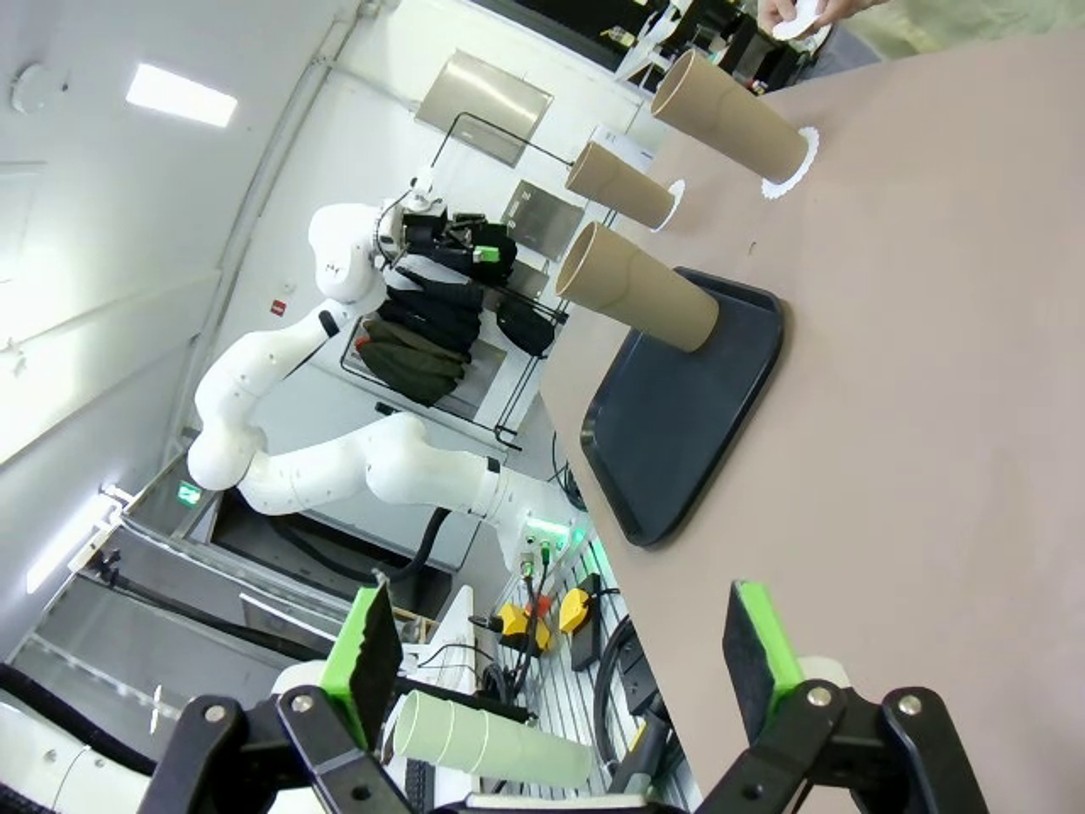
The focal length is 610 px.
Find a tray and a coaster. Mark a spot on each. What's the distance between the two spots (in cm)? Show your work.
Tray: pixel (678, 409), depth ≈ 61.6 cm
Coaster: pixel (775, 189), depth ≈ 60.4 cm
Offset across the image ≈ 26.8 cm
Depth offset = 61.6 - 60.4 = 1.2 cm
Total distance = √(offset across the image² + depth offset²) = √(26.8² + 1.2²) = 26.8 cm
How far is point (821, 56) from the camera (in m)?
2.419
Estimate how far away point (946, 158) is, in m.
0.359
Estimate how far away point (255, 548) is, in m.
4.682
